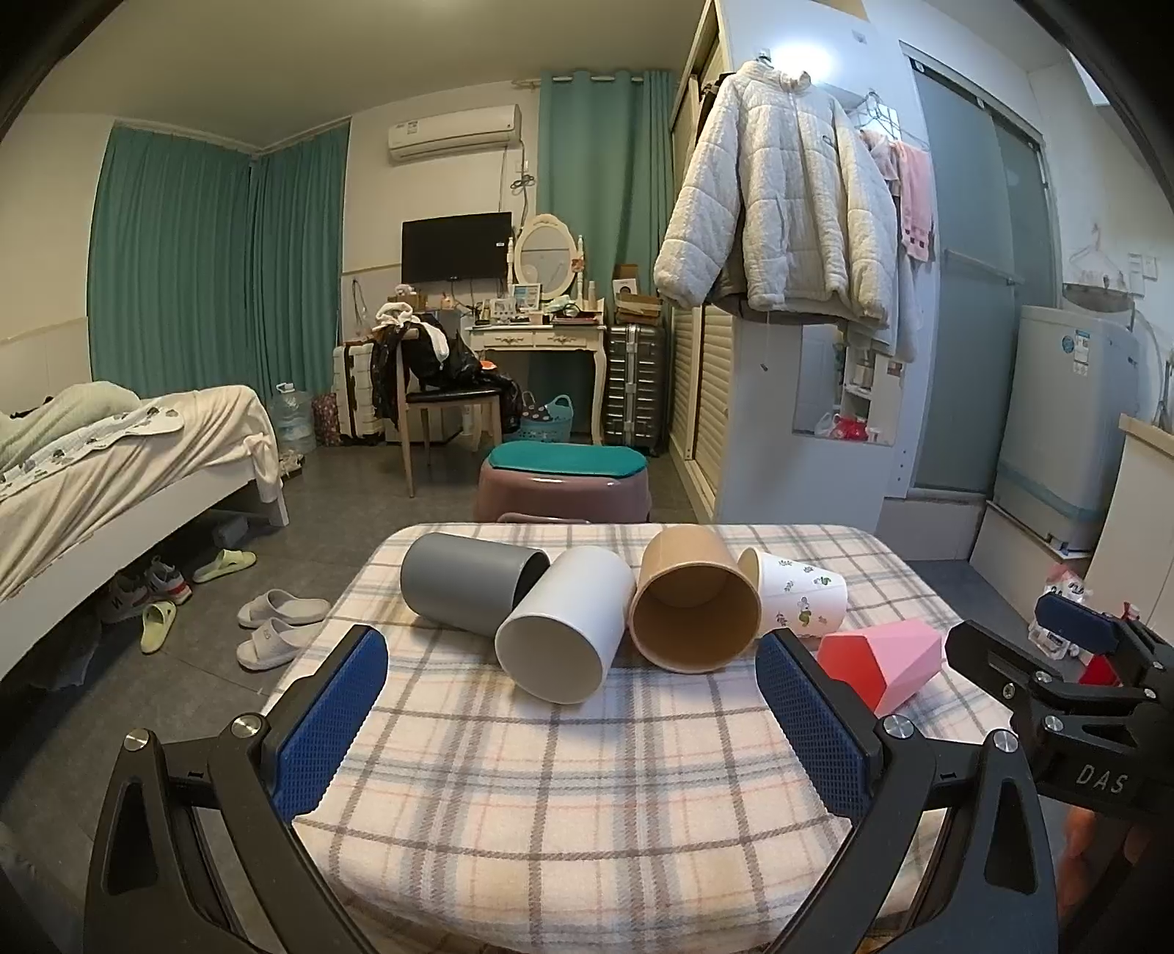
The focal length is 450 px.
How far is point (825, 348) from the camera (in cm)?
115.6
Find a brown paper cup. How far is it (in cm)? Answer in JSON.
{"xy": [695, 614], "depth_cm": 34.6}
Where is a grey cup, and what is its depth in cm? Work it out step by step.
Location: (458, 581)
Edges: (464, 629), (479, 540)
Size in pixels = sqrt((479 - 464)^2 + (629 - 540)^2) = 90 px
True size ≈ 6.6 cm
Distance = focal length * true size / size in pixels = 450 * 6.6 / 90 = 33.0 cm
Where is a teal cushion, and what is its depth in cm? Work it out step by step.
Location: (519, 455)
Edges: (489, 454), (645, 464)
Size in pixels = sqrt((645 - 489)^2 + (464 - 454)^2) = 156 px
True size ≈ 31.0 cm
Distance = focal length * true size / size in pixels = 450 * 31.0 / 156 = 89.4 cm
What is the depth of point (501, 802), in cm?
19.9
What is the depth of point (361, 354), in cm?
242.5
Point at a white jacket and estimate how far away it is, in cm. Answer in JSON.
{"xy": [780, 150], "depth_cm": 78.2}
